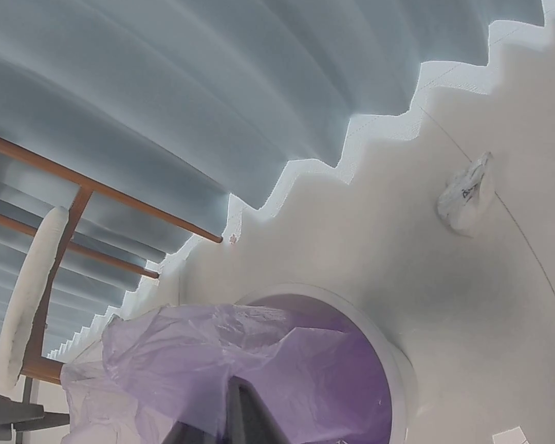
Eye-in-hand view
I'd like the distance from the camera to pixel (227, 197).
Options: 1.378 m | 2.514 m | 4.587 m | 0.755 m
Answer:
0.755 m
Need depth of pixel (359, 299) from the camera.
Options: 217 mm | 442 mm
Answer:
442 mm
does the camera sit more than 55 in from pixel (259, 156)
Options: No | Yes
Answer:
No
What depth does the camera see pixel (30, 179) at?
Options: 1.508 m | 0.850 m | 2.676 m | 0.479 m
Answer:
0.479 m
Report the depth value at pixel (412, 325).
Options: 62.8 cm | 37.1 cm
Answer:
37.1 cm
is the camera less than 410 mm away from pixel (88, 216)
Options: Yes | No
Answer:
No
